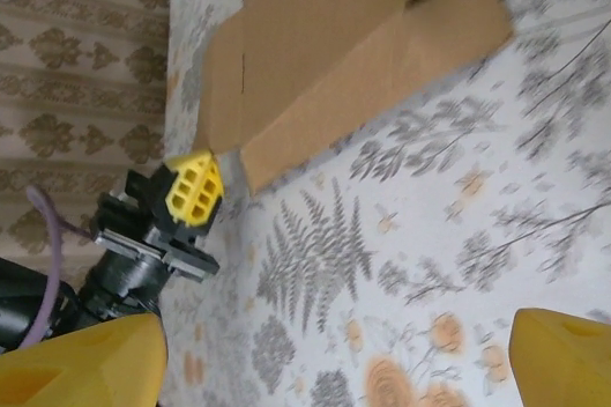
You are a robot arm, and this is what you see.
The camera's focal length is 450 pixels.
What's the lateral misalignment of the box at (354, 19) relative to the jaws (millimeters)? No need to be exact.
13 mm right to line up with the box at (354, 19).
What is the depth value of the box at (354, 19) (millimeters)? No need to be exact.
That's 260 mm.
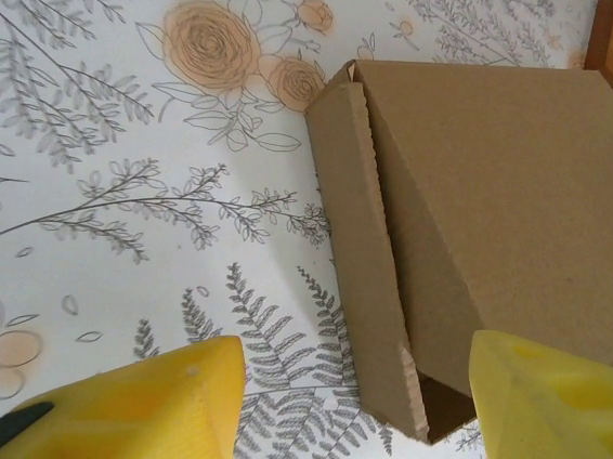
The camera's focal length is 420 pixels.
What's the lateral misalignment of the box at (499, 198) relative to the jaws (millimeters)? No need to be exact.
55 mm right to line up with the box at (499, 198).
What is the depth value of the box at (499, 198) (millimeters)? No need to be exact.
That's 160 mm.
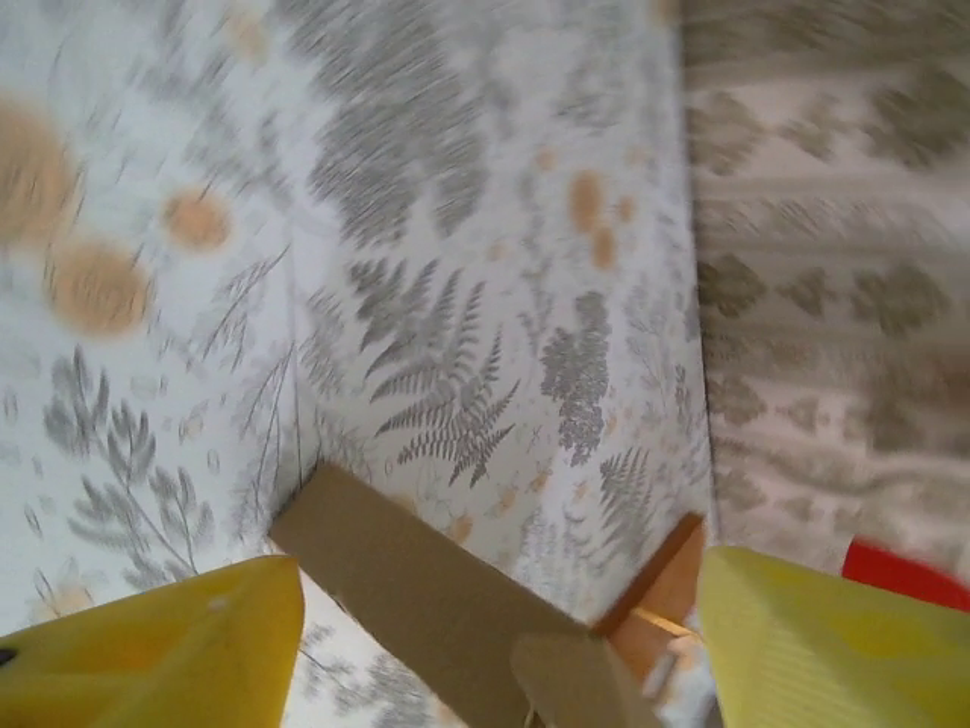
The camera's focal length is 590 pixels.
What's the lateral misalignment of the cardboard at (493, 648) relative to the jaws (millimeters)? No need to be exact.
1 mm left to line up with the cardboard at (493, 648).
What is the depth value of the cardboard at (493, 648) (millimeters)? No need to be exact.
That's 181 mm.
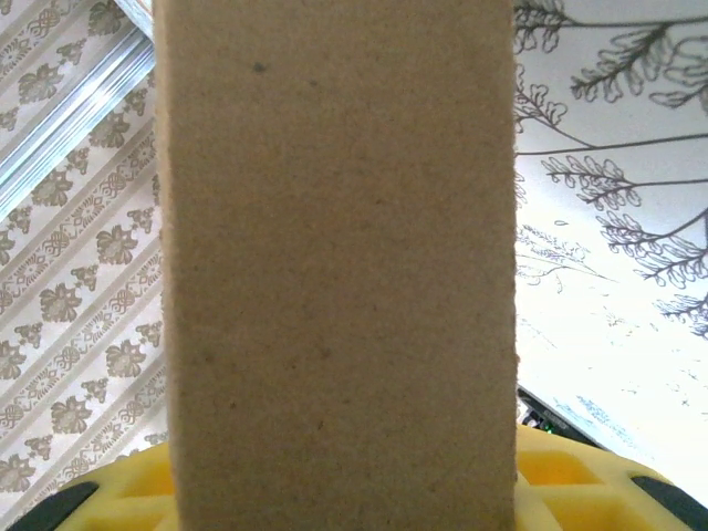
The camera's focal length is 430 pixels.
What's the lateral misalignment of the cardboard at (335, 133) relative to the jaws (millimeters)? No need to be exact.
4 mm left to line up with the cardboard.
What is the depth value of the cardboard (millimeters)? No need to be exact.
That's 51 mm.
